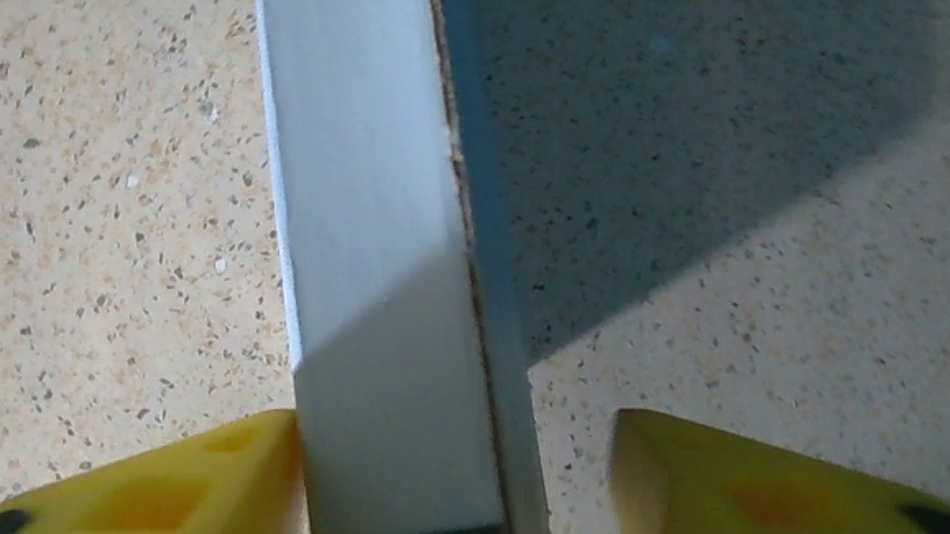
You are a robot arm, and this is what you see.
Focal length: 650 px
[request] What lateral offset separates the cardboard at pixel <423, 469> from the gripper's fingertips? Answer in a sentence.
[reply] Relative to the jaws, the side-to-side position of the cardboard at pixel <423, 469> is 0.4 centimeters to the left.
